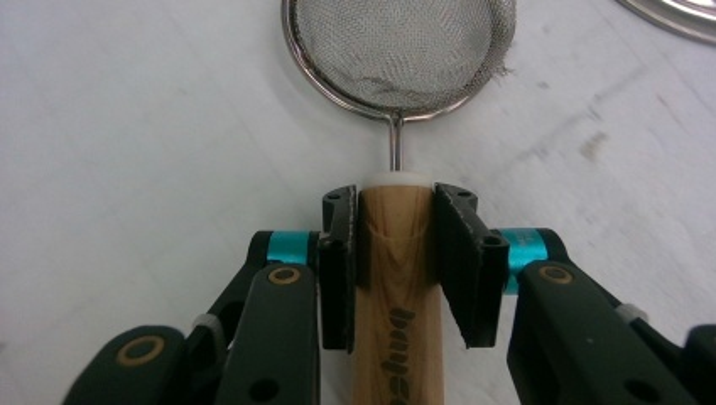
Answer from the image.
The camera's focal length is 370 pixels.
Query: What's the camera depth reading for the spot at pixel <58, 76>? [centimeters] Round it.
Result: About 12 centimeters.
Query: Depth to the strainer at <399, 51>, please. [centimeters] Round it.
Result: About 10 centimeters.
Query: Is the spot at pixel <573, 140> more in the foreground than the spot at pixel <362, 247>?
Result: No.
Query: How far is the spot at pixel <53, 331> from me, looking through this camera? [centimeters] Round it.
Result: About 11 centimeters.
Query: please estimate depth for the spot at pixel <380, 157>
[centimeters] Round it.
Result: About 12 centimeters.
